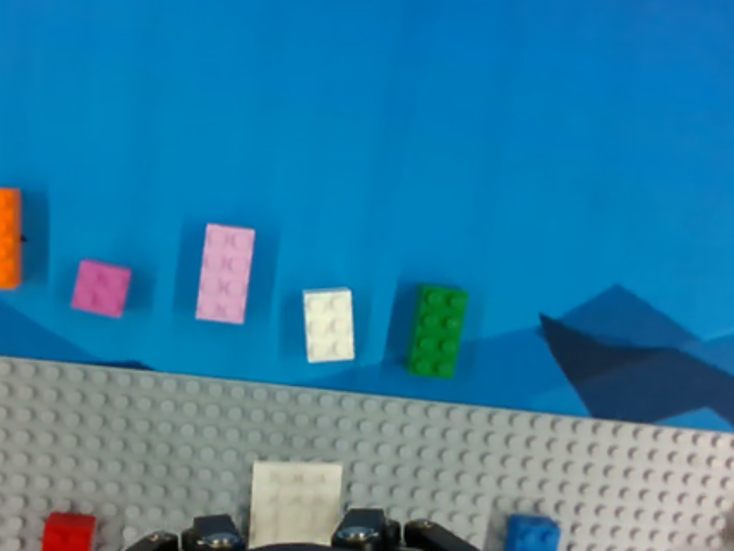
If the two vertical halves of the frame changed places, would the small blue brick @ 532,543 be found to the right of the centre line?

no

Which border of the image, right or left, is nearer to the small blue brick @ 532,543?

right

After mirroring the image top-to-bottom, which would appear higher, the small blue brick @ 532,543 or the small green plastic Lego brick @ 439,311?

the small blue brick

